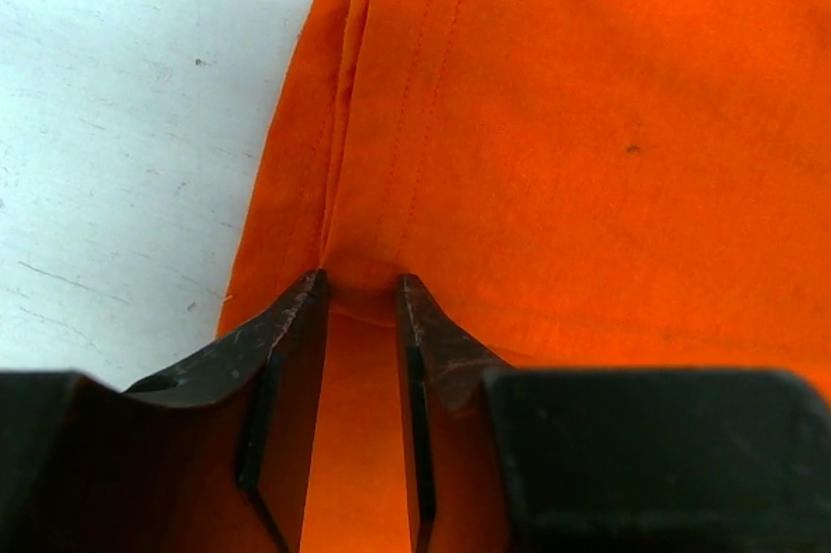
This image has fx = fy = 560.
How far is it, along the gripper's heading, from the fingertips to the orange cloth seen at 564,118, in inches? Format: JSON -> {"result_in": 1.1}
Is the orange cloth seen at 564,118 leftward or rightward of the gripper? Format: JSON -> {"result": "right"}
